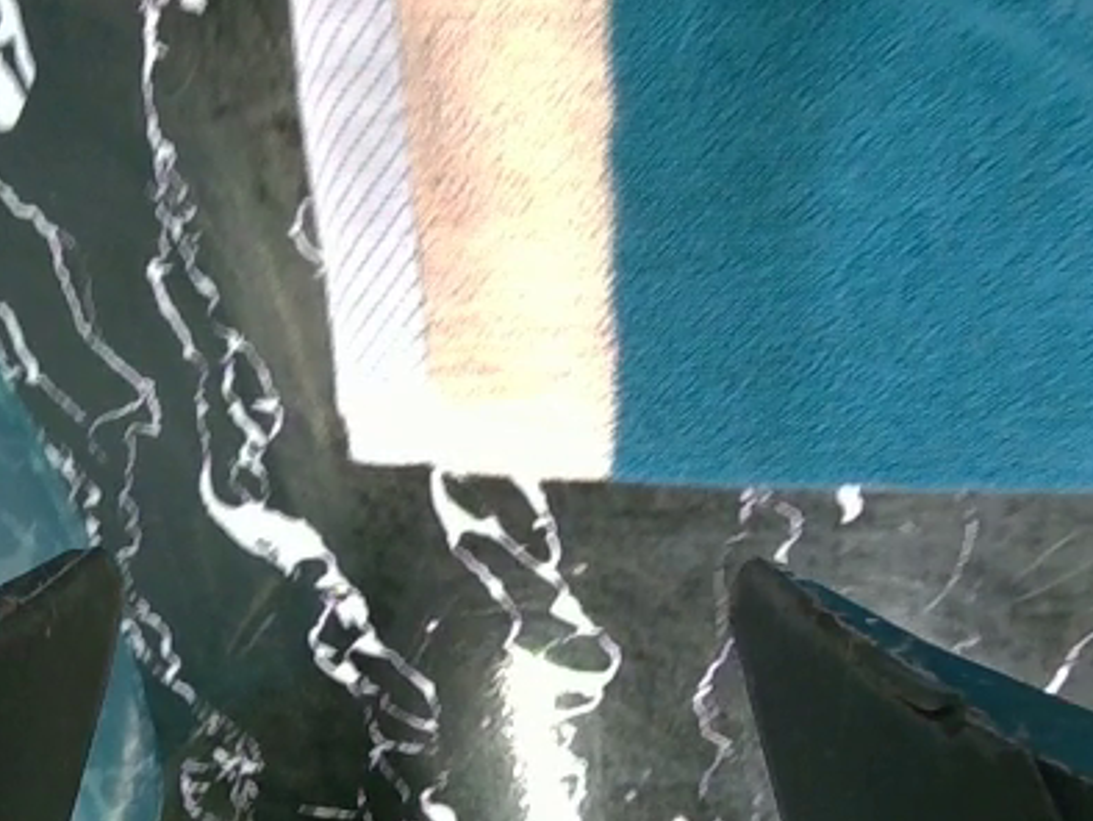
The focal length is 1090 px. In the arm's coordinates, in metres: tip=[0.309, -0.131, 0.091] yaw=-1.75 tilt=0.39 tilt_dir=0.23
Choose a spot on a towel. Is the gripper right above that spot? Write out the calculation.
Towel: at (778, 126)
Going straight down, the gripper lands at: (487, 377)
Offset right in the image ≈ 0.046 m
Offset up in the image ≈ 0.050 m
Image right, in the arm's axes = (cos(yaw), sin(yaw)) = (cos(-1.75), sin(-1.75)) = (-0.178, -0.984)
Image up, in the arm's axes = (-sin(yaw), cos(yaw)) = (0.984, -0.178)
Move = offset right × image right + offset up × image up = 0.046 × (-0.178, -0.984) + 0.050 × (0.984, -0.178) = (0.041, -0.054) m
Target = tip + move = (0.309, -0.131) + (0.041, -0.054) = (0.350, -0.185) m
Distance to move = √(0.041² + (-0.054)²) = 0.068 m
Lined up (within 0.02 m)? 0.068 ≥ 0.02, so no
